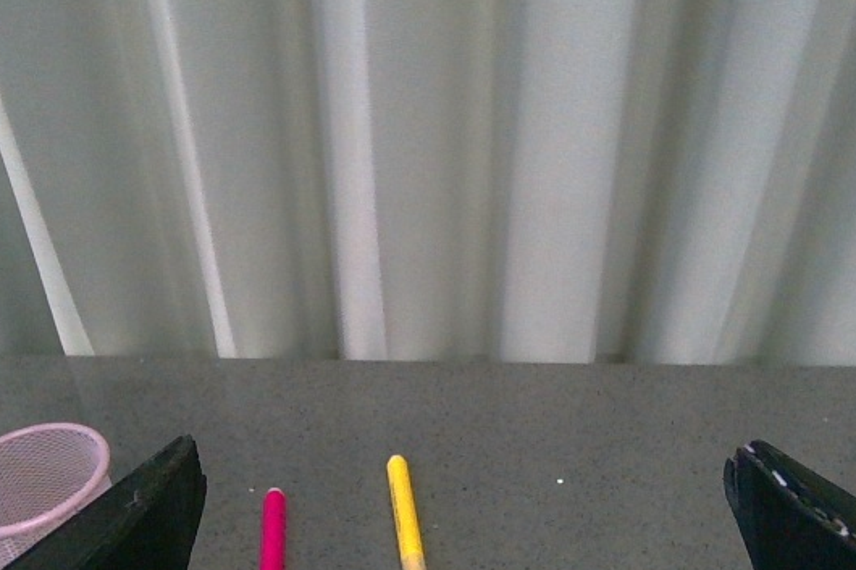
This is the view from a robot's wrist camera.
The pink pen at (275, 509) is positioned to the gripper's left.
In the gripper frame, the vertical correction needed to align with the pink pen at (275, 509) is 28.6 cm down.
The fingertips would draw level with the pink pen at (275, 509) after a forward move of 25.6 cm.
